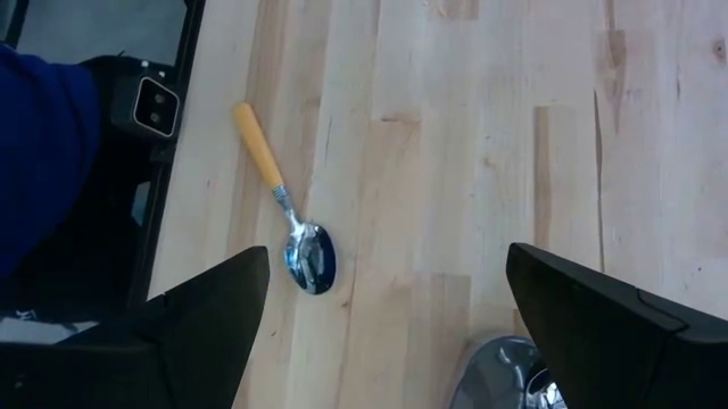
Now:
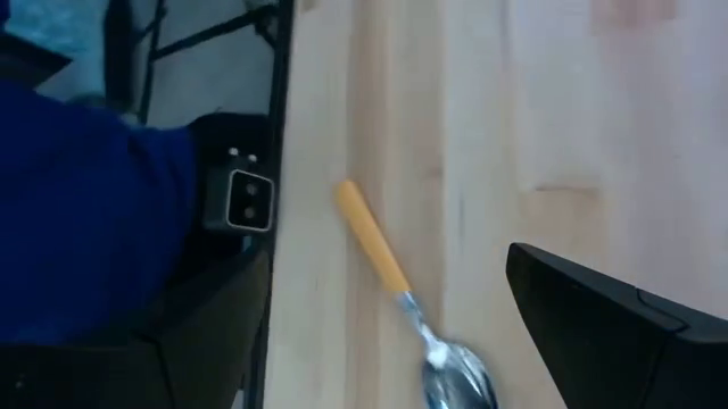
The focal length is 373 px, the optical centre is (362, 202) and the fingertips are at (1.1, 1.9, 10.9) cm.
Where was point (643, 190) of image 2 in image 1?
[444, 125]
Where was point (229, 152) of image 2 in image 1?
[140, 65]
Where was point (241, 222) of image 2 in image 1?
[148, 122]
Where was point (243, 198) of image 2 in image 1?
[151, 104]
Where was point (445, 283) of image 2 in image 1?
[311, 180]
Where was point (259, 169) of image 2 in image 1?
[167, 85]
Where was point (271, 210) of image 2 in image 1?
[174, 122]
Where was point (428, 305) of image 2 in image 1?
[296, 196]
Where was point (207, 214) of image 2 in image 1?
[114, 113]
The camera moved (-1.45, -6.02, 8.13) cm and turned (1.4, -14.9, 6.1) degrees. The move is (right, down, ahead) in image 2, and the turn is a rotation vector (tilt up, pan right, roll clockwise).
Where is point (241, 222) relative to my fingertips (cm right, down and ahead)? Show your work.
Match in image 1: (148, 122)
Lens distortion: small
With the camera's turn undone = (148, 122) rotated by (-1.4, 14.9, -6.1) degrees = (257, 155)
Parallax in y = 155 - 222 = -67 px
Pixels from centre = 155 - 202 = -47 px
Depth = (focal length * move down - pixels from centre * move ahead) / parallax = (373 * (-6.02) - (-47) * 8.13) / (-67) = (-2245.46 - (-382.11)) / (-67) = -1863.35 / (-67) = 27.8 cm
Right of the camera = (x - centre x) * depth / focal length = (241 - 362) * 27.8 / 373 = -9.0 cm
Down from the camera = (y - centre y) * depth / focal length = (222 - 202) * 27.8 / 373 = 1.5 cm
Offset = (right, down, depth) - fingertips = (-9.0, 1.5, 27.8) - (1.1, 1.9, 10.9) = (-10.1, -0.4, 16.9) cm
Would the fingertips close on that exact spot? no
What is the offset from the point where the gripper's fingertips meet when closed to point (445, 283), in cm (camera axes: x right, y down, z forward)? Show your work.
Match in image 1: (311, 180)
Lens distortion: small
With the camera's turn undone = (311, 180) rotated by (-1.4, 14.9, -6.1) degrees = (407, 190)
Parallax in y = 190 - 283 = -93 px
Pixels from centre = 190 - 202 = -12 px
Depth = (focal length * move down - pixels from centre * move ahead) / parallax = (373 * (-6.02) - (-12) * 8.13) / (-93) = (-2245.46 - (-97.56)) / (-93) = -2147.9 / (-93) = 23.1 cm
Right of the camera = (x - centre x) * depth / focal length = (445 - 362) * 23.1 / 373 = 5.1 cm
Down from the camera = (y - centre y) * depth / focal length = (283 - 202) * 23.1 / 373 = 5.0 cm
Offset = (right, down, depth) - fingertips = (5.1, 5.0, 23.1) - (1.1, 1.9, 10.9) = (4.0, 3.1, 12.2) cm
Would the fingertips close on that exact spot? no
